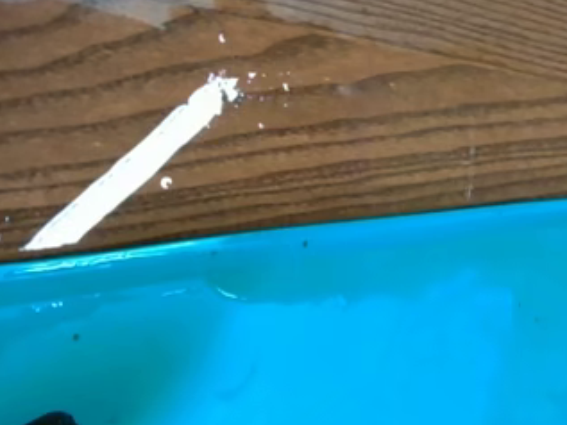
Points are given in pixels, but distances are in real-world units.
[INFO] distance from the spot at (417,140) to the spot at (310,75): 6.1 centimeters
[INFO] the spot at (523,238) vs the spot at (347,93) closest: The spot at (347,93)
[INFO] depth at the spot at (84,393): 20.2 centimeters
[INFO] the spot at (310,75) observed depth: 24.2 centimeters
